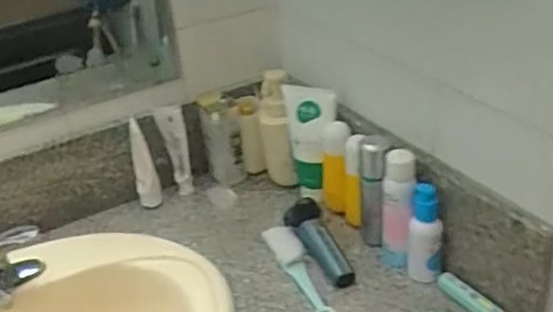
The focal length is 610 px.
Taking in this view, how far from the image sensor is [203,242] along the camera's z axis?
0.947 meters

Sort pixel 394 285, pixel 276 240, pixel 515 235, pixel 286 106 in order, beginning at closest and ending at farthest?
pixel 515 235, pixel 394 285, pixel 276 240, pixel 286 106

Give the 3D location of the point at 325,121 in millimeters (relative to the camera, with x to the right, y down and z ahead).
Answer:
(76, -52, 932)

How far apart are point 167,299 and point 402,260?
33.3 cm

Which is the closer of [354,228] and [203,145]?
[354,228]

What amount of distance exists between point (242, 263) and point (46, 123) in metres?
0.388

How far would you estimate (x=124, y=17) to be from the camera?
162.8 cm

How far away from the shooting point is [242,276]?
0.858 m

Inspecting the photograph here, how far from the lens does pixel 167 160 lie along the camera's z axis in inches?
41.13

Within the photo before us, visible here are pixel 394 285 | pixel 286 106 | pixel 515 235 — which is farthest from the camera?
pixel 286 106

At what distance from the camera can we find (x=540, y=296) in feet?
2.283

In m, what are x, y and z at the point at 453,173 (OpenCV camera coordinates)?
(0.219, 0.022, 0.755)

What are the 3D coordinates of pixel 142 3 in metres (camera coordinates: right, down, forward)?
(-0.310, -0.352, 1.401)

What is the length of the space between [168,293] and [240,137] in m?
0.279

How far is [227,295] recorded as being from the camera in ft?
2.708

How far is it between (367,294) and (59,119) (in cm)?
53.4

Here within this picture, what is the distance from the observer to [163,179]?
1099 millimetres

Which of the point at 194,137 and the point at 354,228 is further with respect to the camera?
the point at 194,137

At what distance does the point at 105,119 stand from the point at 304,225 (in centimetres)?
37.1

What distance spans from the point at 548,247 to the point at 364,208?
0.263 meters

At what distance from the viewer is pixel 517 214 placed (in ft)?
2.273

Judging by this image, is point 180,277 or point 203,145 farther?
point 203,145

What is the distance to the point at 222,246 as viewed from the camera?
3.032 feet
